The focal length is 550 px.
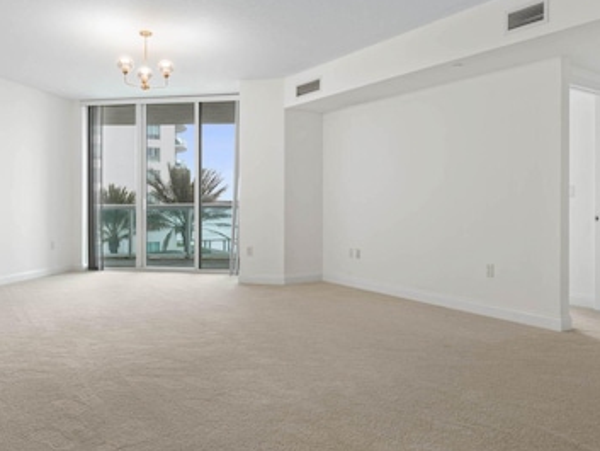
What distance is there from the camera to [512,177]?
5164mm

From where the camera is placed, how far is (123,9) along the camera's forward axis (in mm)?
4368

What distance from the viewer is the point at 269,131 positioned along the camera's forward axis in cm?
730

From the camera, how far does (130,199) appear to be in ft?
28.3

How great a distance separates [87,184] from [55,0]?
15.8 ft

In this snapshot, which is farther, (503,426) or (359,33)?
(359,33)

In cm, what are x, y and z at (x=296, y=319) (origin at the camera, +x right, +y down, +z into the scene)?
(-4, 87, 520)

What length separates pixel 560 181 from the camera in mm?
4754

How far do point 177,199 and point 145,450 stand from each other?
6276mm

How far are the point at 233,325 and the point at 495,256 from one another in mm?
2563

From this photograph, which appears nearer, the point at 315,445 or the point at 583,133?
the point at 315,445

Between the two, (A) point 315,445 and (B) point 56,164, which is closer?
(A) point 315,445

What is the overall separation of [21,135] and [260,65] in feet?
11.7

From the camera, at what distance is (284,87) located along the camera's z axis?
7176 mm

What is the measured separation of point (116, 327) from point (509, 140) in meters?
3.97

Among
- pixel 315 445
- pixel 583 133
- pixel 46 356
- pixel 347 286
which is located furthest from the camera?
pixel 347 286

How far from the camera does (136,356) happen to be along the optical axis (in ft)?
12.8

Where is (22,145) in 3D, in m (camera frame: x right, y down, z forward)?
(-3.86, -1.12, 7.44)

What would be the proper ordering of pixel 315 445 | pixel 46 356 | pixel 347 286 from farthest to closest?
pixel 347 286 > pixel 46 356 > pixel 315 445

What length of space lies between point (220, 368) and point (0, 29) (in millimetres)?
3794

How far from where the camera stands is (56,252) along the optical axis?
827cm

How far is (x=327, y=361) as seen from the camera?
3825mm

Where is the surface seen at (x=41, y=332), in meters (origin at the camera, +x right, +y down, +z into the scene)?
(-2.16, 0.89, 4.56)
